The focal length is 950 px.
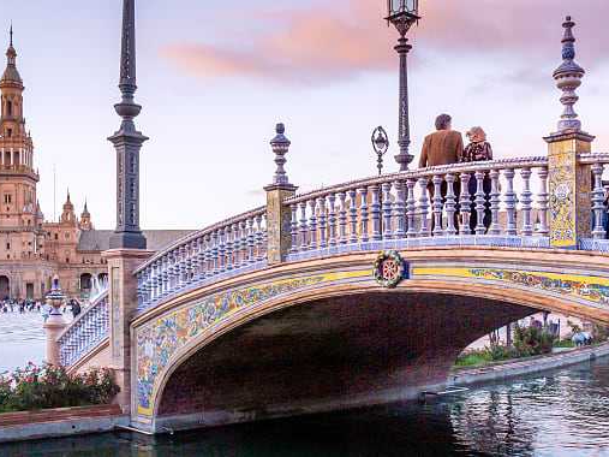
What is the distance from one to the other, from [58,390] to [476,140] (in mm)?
7933

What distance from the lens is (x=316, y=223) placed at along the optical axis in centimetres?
1213

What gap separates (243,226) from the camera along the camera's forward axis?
13.5 m

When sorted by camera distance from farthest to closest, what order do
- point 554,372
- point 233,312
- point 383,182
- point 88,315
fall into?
point 554,372 → point 88,315 → point 233,312 → point 383,182

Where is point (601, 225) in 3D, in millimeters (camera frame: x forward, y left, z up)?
(8618, -2701, 27)

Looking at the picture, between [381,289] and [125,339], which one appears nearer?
[381,289]

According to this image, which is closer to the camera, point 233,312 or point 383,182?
point 383,182

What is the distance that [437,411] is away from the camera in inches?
691

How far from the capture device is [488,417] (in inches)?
660

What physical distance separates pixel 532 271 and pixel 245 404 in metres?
8.46

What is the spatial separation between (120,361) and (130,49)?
5024mm

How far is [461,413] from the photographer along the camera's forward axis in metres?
17.4

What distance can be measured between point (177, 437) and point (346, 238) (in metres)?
5.20

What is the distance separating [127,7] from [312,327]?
5.90 m

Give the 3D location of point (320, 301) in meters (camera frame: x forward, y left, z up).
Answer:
(12.41, -0.21, -0.95)

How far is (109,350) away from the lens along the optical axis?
15771mm

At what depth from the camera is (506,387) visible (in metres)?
20.5

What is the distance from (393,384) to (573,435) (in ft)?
15.6

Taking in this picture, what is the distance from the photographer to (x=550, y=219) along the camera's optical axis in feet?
29.3

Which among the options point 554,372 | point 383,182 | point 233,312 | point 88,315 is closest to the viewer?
point 383,182

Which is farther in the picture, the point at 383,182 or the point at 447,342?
the point at 447,342

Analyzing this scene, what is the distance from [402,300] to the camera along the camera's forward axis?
1325 cm

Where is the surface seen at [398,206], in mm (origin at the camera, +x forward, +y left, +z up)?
(10792, -1069, 253)
